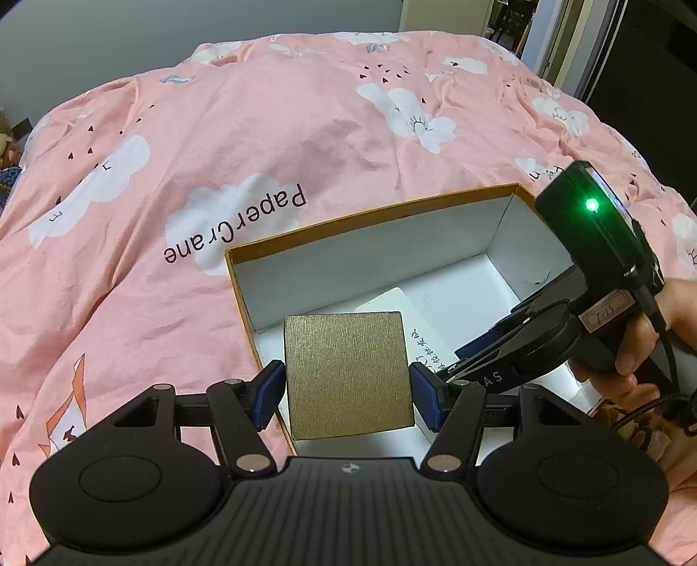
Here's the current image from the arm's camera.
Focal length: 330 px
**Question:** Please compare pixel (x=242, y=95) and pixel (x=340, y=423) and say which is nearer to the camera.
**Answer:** pixel (x=340, y=423)

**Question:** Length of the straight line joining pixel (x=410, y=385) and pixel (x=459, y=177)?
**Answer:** 31.5 centimetres

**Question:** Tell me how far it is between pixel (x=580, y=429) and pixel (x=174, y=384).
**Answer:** 27.9 centimetres

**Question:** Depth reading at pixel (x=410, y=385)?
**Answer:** 13.7 centimetres

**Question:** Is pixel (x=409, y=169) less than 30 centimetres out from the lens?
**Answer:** no

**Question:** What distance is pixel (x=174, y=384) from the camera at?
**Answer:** 24.2 centimetres

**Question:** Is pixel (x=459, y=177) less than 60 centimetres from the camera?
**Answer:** yes

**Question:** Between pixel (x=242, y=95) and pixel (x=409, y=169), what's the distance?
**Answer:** 23.6 centimetres

